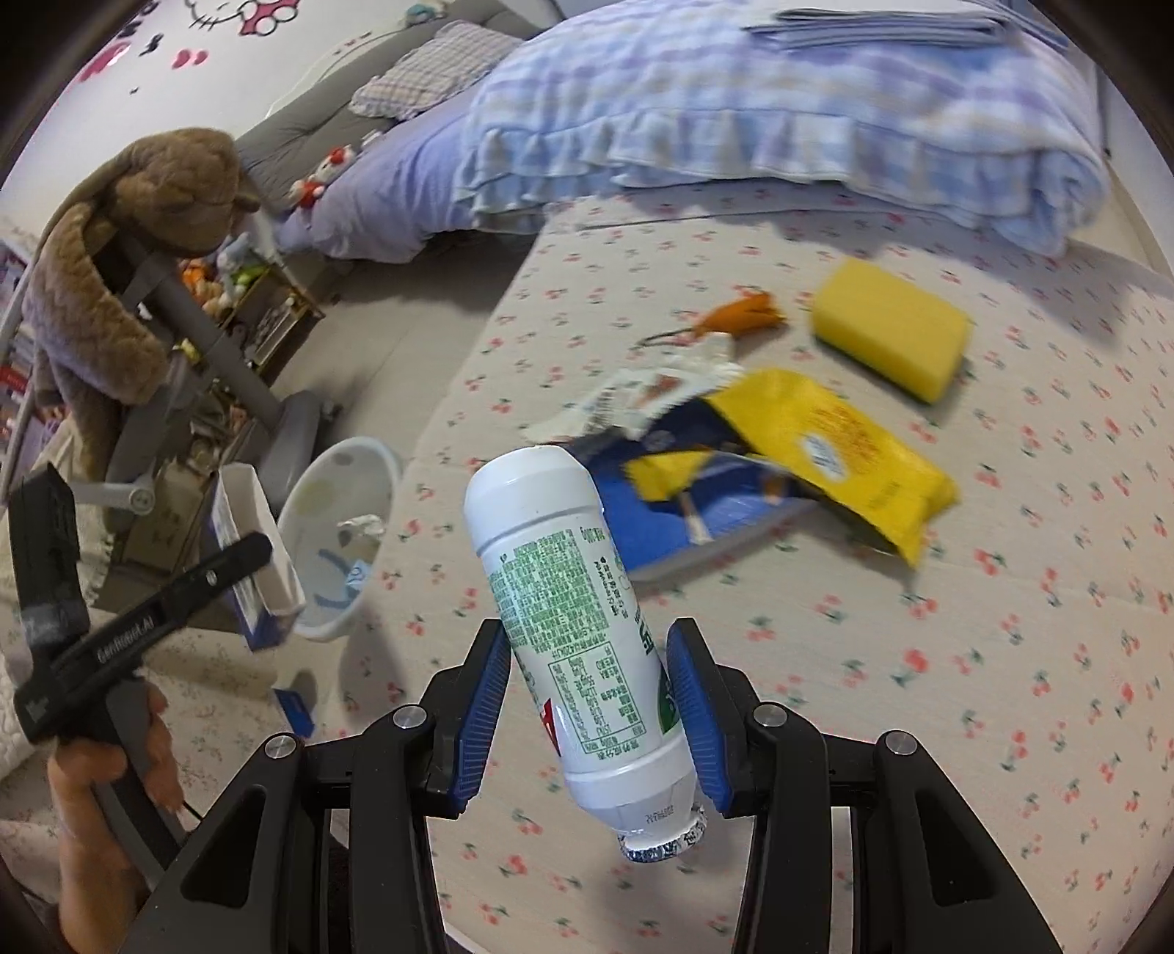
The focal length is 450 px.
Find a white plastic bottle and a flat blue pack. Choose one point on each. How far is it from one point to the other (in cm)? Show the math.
White plastic bottle: at (580, 624), depth ≈ 10.1 cm
Flat blue pack: at (661, 514), depth ≈ 20.6 cm
Offset in the image plane ≈ 4.3 cm
Depth offset = 20.6 − 10.1 = 10.5 cm
Total distance = √(offset in the image plane² + depth offset²) = √(4.3² + 10.5²) = 11.3 cm
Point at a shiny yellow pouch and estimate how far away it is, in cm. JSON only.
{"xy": [837, 441], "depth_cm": 17.9}
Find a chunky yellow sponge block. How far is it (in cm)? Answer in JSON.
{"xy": [892, 338], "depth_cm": 18.0}
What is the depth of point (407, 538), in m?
0.292
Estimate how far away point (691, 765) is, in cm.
9.7
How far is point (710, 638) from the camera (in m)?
0.196
